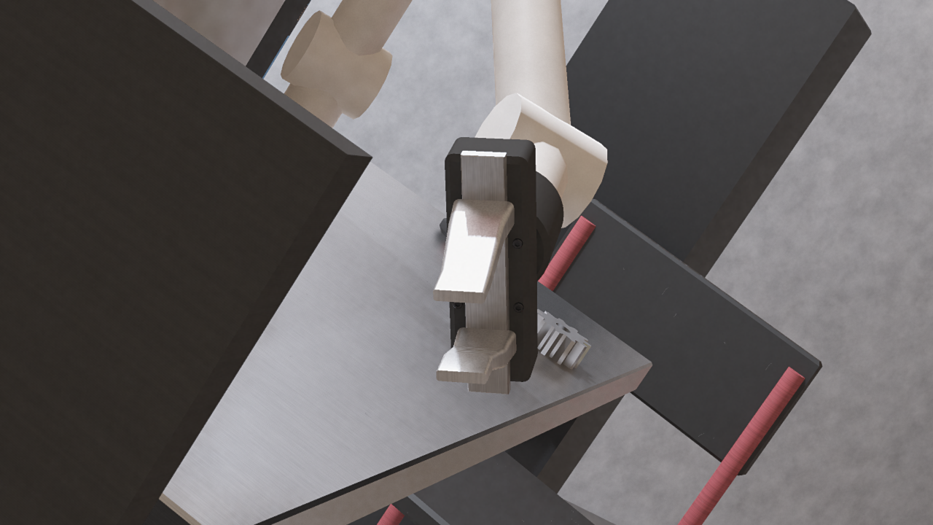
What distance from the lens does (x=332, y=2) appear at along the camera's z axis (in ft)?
11.643

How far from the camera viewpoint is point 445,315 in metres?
1.155

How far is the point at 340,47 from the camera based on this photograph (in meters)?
1.160

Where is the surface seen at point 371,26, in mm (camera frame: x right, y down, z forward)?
(-67, -165, 1159)

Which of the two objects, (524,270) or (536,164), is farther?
(536,164)

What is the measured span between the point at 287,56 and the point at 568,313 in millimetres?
361

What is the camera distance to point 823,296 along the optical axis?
13.416ft

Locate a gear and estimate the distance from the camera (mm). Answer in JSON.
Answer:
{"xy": [560, 340], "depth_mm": 1223}

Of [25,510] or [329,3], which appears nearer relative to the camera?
[25,510]

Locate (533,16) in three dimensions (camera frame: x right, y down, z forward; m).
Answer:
(0.040, -0.145, 0.975)

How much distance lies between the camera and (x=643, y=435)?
4115mm

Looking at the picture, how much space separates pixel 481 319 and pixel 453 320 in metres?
0.018

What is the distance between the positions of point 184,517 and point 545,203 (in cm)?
28.2

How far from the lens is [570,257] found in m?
2.449

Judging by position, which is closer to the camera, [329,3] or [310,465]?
[310,465]

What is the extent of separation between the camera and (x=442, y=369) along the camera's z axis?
75.1cm

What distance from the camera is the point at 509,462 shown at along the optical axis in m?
2.460

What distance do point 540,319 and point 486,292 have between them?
0.499 m
